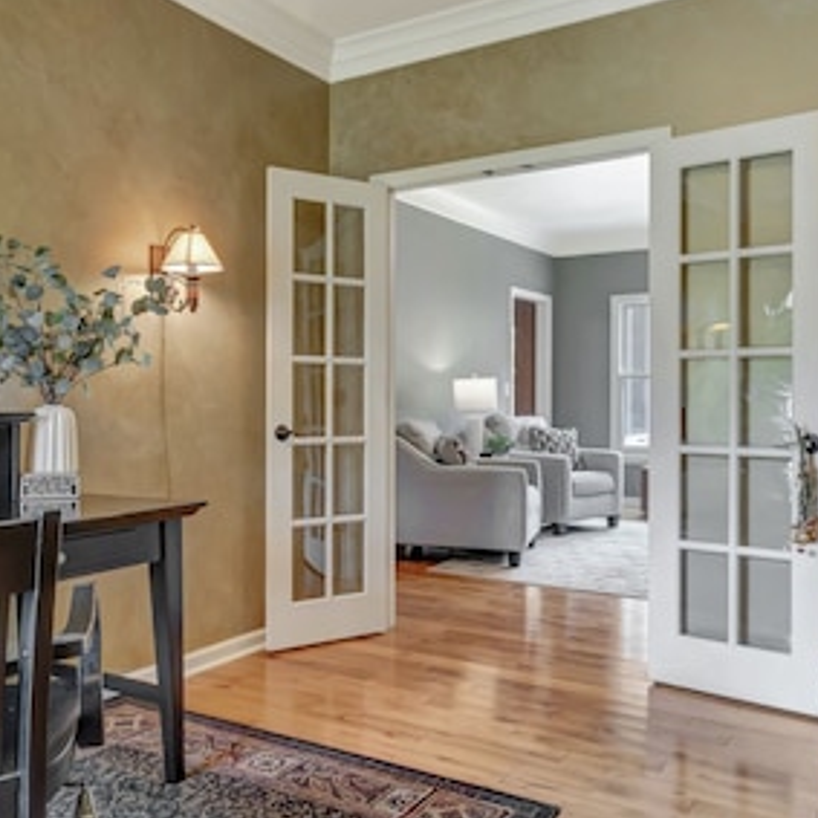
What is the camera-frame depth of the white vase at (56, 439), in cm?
238.7
